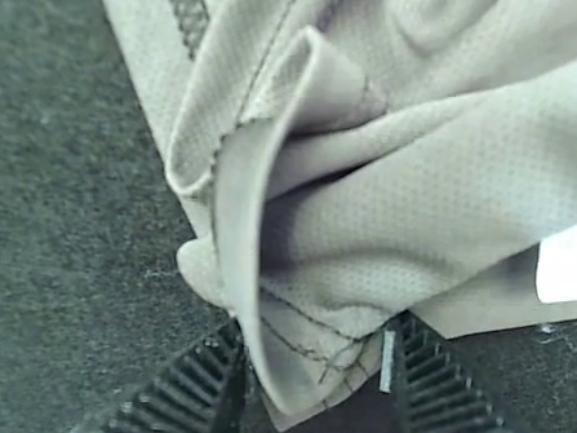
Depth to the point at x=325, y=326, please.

I'd estimate 13.4 cm.

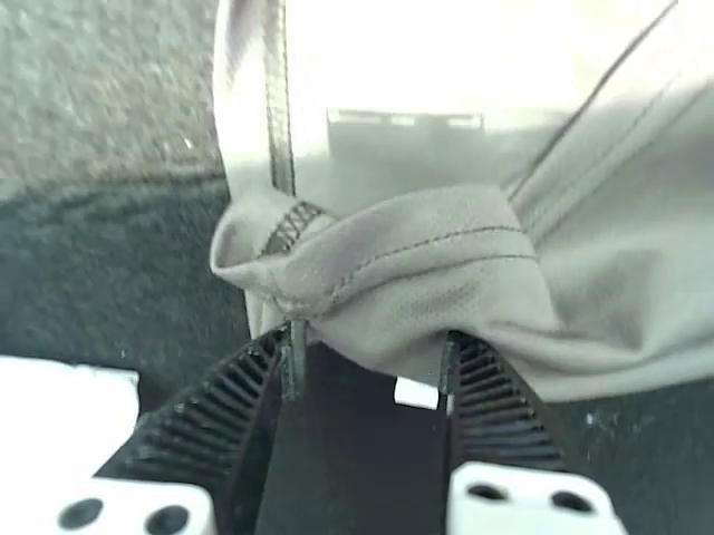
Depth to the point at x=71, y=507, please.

I'd estimate 7.2 cm.

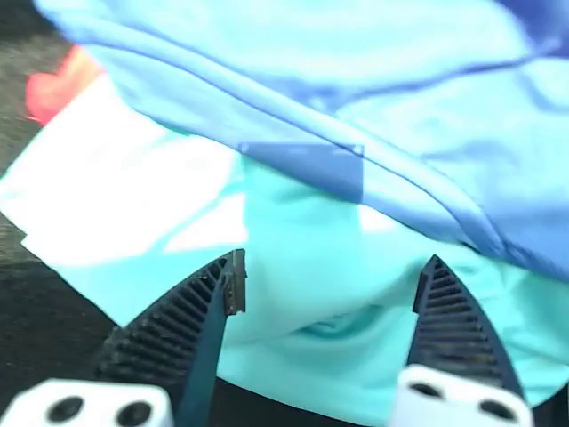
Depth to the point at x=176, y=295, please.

I'd estimate 11.0 cm.

